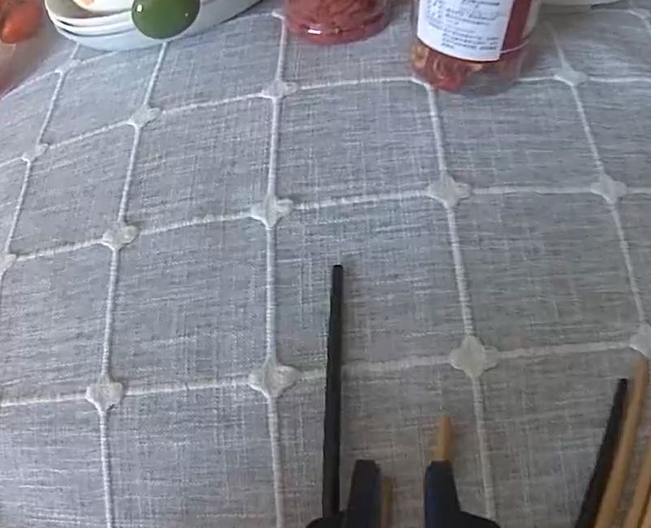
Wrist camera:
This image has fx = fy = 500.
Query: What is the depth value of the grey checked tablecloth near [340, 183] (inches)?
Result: approximately 8.2 inches
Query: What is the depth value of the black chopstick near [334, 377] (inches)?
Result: approximately 6.8 inches
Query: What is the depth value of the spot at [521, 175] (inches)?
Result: approximately 7.9 inches
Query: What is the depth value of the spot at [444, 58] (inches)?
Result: approximately 8.2 inches
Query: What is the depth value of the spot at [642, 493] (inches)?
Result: approximately 5.3 inches
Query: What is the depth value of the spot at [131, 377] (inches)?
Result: approximately 7.3 inches
